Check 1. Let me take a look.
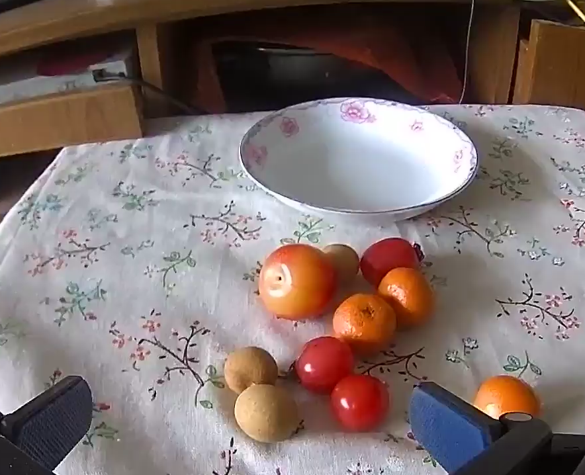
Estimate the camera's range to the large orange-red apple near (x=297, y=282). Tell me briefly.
Somewhere near 264mm.

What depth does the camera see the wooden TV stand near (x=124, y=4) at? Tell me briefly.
About 410mm from the camera.

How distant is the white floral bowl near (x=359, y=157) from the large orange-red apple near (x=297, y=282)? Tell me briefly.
Looks like 188mm.

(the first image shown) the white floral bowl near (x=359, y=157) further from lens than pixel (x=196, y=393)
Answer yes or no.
yes

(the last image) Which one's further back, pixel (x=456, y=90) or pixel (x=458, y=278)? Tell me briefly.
That would be pixel (x=456, y=90).

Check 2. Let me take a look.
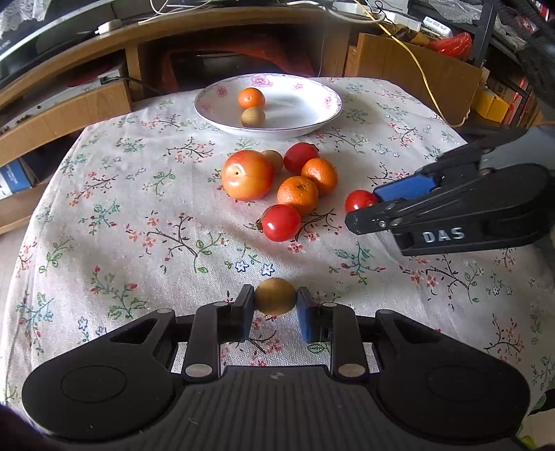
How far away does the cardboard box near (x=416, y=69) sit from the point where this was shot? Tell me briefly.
It's 421mm away.

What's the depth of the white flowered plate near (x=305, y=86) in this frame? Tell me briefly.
Estimated at 336mm.

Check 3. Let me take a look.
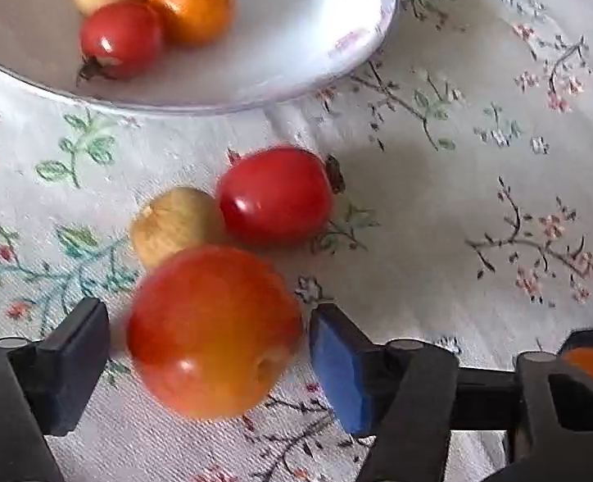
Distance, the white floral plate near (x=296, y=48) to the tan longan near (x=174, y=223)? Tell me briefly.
Roughly 101mm.

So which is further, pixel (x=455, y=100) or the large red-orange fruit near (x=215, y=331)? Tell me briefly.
Pixel (x=455, y=100) is further away.

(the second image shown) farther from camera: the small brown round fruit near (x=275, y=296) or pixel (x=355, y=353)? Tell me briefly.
The small brown round fruit near (x=275, y=296) lies farther out.

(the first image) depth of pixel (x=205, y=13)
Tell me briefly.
Depth: 456mm.

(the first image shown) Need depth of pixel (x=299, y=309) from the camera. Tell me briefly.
Roughly 268mm from the viewpoint.

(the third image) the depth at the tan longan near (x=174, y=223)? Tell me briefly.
I'd say 165mm.

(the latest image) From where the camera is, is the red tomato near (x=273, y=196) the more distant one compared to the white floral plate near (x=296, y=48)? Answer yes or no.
no

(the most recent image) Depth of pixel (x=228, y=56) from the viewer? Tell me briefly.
Roughly 223mm.

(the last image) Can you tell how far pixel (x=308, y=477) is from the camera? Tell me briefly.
159mm, roughly.

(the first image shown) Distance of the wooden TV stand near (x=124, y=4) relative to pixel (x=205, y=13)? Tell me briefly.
Best guess: 84mm.

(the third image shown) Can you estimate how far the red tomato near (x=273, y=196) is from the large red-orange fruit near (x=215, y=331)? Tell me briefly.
About 60mm, straight-line.

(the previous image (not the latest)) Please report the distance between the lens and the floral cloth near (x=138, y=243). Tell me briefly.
Roughly 188mm from the viewpoint.

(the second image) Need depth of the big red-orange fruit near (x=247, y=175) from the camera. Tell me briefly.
Roughly 198mm from the viewpoint.

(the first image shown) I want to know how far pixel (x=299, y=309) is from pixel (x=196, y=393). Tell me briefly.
Approximately 72mm.

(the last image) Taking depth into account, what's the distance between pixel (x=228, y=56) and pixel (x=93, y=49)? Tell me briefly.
The distance is about 54mm.

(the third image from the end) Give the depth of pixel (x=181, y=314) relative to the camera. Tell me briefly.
Maybe 288mm.

